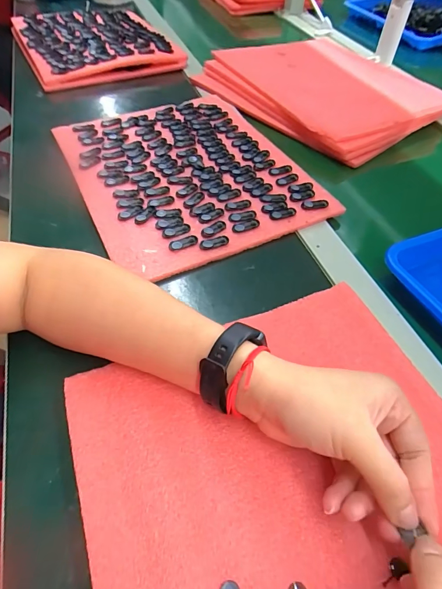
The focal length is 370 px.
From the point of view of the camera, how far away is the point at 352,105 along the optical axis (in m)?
0.59

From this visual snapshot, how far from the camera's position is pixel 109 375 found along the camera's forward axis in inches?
11.39

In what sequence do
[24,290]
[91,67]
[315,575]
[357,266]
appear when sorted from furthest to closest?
[91,67]
[357,266]
[24,290]
[315,575]

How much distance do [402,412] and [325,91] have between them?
0.55m

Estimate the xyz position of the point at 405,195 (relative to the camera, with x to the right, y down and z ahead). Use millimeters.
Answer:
(374, -199, 735)

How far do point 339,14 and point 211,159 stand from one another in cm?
84.9

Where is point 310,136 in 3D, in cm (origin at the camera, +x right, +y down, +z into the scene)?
(12.9, -22.8, 53.2)

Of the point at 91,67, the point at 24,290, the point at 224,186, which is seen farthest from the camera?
the point at 91,67

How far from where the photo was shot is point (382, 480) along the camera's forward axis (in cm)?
18.5

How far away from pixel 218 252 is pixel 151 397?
0.17m

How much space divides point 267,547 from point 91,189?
41.3 centimetres

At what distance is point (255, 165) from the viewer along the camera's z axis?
48.5cm

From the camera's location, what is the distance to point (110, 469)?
24.2cm

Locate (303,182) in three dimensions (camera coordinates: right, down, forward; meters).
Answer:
(0.104, -0.140, 0.461)

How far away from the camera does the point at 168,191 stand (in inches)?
17.49

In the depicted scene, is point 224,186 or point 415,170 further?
point 415,170

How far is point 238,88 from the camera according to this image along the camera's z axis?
625 mm

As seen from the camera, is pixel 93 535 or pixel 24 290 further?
pixel 24 290

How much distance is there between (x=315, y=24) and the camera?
92.2cm

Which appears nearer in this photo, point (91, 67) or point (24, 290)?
point (24, 290)

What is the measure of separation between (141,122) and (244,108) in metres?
0.18

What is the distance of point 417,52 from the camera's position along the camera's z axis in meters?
0.86

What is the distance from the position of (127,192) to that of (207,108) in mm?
236
